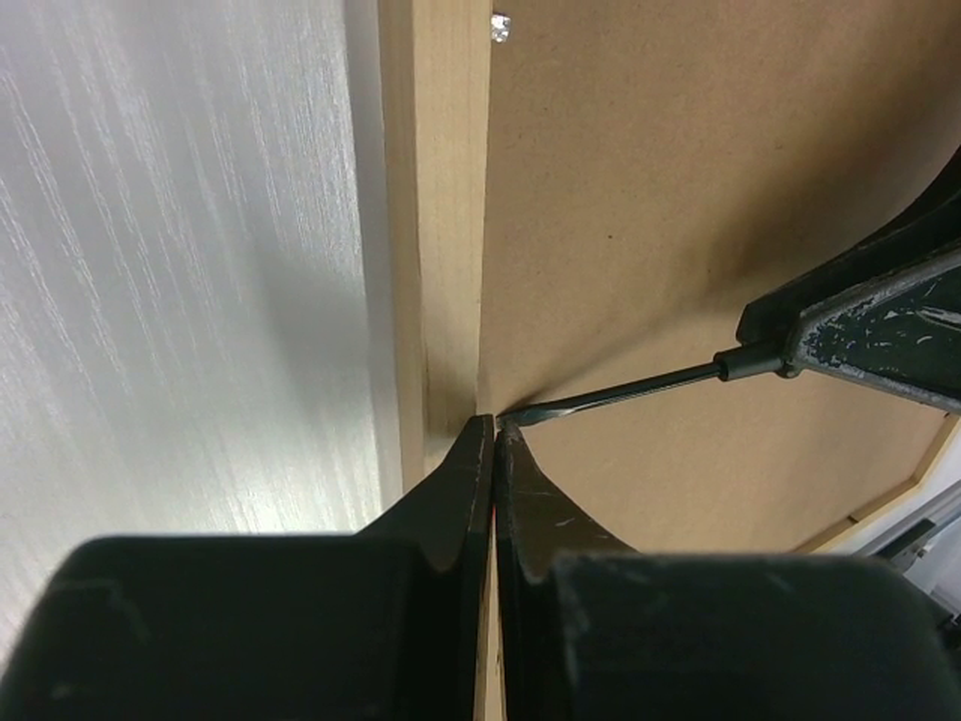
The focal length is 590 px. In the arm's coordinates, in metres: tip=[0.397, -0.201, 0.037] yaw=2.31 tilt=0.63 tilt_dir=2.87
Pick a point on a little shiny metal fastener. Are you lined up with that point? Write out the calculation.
Little shiny metal fastener: pixel (500, 24)
Spot straight below the gripper: (464, 408)
Offset right in the image ≈ 0.009 m
Offset up in the image ≈ 0.091 m
Image right, in the arm's axes = (cos(yaw), sin(yaw)) = (cos(2.31), sin(2.31)) = (-0.674, 0.739)
Image up, in the arm's axes = (-sin(yaw), cos(yaw)) = (-0.739, -0.674)
Move = offset right × image right + offset up × image up = 0.009 × (-0.674, 0.739) + 0.091 × (-0.739, -0.674) = (-0.073, -0.055) m
New position = tip + move = (0.397, -0.201) + (-0.073, -0.055) = (0.324, -0.256) m
Distance to move = √((-0.073)² + (-0.055)²) = 0.091 m
Lined up (within 0.02 m)? 0.091 ≥ 0.02, so no
